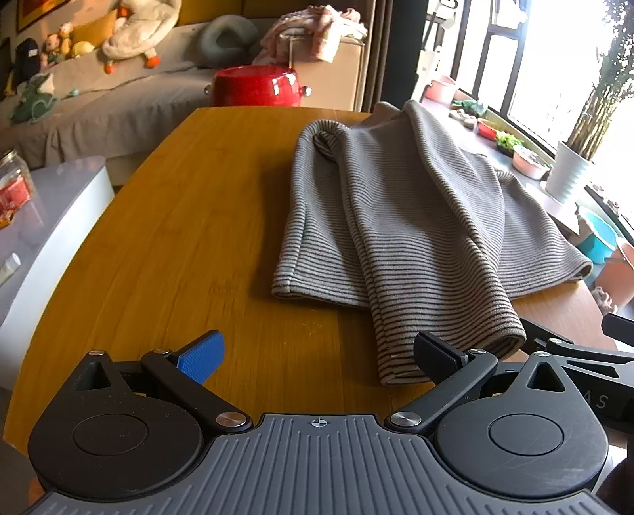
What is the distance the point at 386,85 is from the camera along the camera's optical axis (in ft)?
3.909

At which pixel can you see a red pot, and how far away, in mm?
(255, 86), 620 mm

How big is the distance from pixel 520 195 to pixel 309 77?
771mm

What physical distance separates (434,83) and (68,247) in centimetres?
369.6

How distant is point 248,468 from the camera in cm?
4.6

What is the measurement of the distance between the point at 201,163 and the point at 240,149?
0.057 m

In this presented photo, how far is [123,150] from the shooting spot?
93.4 cm

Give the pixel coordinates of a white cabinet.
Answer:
[50,221]

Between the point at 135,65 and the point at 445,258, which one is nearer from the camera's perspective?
the point at 445,258

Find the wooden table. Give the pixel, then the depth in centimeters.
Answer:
(178, 221), 24.4 centimeters

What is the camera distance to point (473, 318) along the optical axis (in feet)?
0.504

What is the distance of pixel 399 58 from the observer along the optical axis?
1.116 meters

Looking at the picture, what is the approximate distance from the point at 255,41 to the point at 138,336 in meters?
1.473

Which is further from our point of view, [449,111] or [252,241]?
[449,111]

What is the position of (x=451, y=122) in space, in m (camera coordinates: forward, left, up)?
(2.386, -1.278, 1.323)

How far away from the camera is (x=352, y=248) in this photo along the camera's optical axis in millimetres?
222

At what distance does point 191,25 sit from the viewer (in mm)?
1062

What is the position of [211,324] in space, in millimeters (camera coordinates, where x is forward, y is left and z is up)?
(177, 67, -40)

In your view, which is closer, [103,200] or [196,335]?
[196,335]

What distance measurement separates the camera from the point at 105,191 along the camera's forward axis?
1.923 ft
